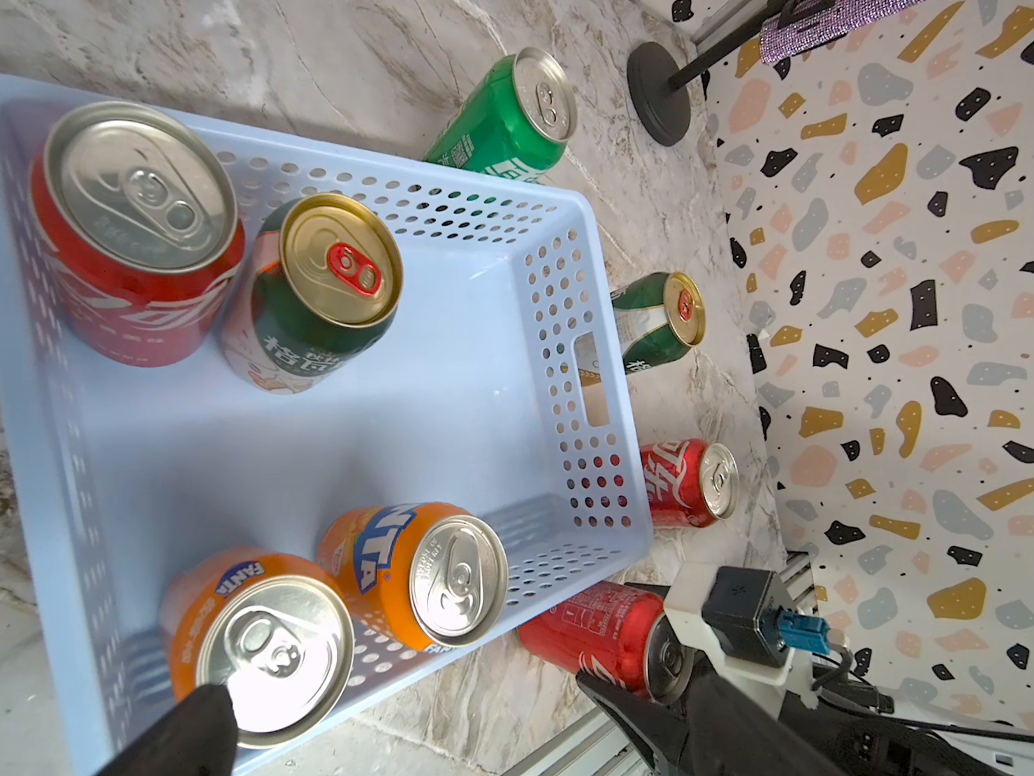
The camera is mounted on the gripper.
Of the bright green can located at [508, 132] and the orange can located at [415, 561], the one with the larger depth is the bright green can.
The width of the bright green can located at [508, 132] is 6.5 cm.
